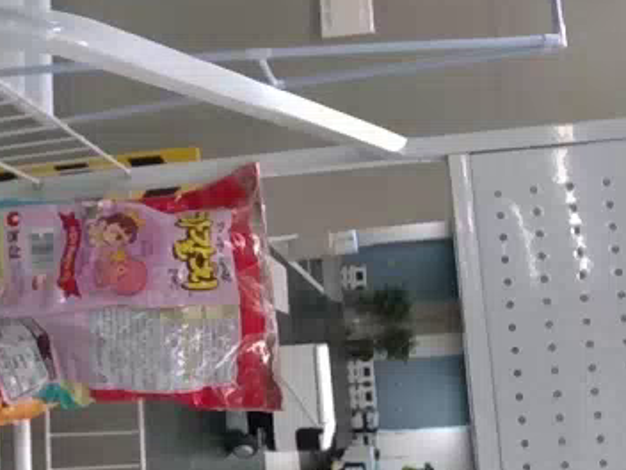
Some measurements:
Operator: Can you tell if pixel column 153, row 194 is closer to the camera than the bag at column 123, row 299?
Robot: no
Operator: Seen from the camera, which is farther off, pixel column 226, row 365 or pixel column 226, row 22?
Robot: pixel column 226, row 22
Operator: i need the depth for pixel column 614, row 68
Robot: about 151.8 cm
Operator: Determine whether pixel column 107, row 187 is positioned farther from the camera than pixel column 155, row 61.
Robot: yes
